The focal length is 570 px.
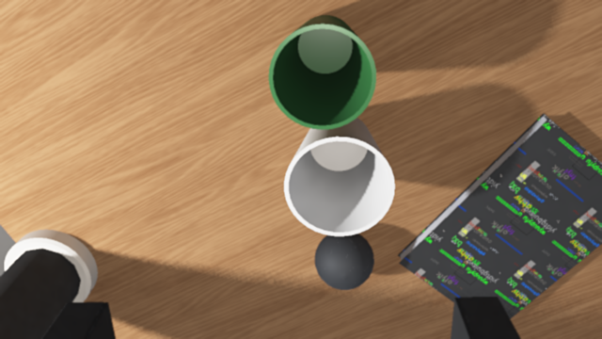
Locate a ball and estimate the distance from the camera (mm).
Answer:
(344, 261), 513 mm

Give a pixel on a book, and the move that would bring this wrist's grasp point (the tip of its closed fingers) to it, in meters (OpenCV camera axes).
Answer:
[515, 222], offset (0.205, 0.012, 0.393)

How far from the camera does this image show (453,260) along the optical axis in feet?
1.805

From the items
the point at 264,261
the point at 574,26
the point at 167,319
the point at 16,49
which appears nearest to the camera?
the point at 574,26

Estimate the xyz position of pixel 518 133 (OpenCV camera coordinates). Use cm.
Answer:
(19.5, -3.2, 50.9)

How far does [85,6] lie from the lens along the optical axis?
0.484m

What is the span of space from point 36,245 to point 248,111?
25.6 centimetres

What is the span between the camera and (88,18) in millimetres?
489

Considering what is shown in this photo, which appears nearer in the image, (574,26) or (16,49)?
(574,26)

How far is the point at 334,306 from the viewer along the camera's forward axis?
0.599 meters

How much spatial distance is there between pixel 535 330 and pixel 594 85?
0.265 metres

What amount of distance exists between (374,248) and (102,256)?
281 mm

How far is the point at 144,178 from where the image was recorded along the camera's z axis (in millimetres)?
550

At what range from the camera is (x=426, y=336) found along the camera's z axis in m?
0.609

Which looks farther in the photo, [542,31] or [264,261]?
[264,261]

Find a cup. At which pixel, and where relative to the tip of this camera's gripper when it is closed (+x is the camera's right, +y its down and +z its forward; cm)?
(323, 74), offset (2.4, -11.9, 35.3)

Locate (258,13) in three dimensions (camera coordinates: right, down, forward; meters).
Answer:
(-0.036, -0.131, 0.479)

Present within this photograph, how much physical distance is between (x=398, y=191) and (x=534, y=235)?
0.440 ft

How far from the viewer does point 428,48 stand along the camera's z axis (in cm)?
48.2

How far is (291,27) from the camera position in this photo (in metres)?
0.482
